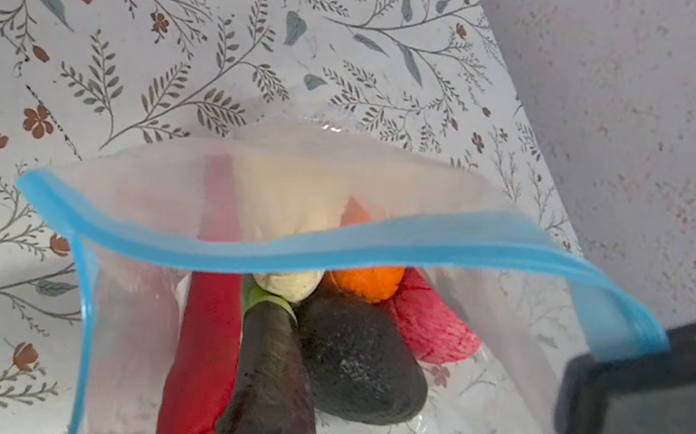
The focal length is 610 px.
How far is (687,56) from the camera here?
0.64 m

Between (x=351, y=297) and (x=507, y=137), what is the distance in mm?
330

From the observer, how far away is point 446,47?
592 millimetres

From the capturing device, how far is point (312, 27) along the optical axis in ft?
1.51

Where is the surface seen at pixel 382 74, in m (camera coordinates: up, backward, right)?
(0.106, -0.508, 0.020)

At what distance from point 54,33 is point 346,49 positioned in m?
0.24

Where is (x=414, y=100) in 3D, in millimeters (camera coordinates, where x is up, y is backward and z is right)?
(88, -529, 45)

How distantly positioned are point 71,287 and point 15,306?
1.16 inches

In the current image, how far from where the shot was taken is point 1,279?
0.24 metres

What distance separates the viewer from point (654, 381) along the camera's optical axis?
0.12 metres

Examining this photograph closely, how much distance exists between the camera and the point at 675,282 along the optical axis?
2.264 ft

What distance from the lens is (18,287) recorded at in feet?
0.82

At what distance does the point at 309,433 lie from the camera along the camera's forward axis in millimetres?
232

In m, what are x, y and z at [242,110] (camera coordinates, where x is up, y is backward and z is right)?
(0.064, -0.384, -0.069)

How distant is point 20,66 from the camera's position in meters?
0.28

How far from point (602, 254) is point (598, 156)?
0.307 ft
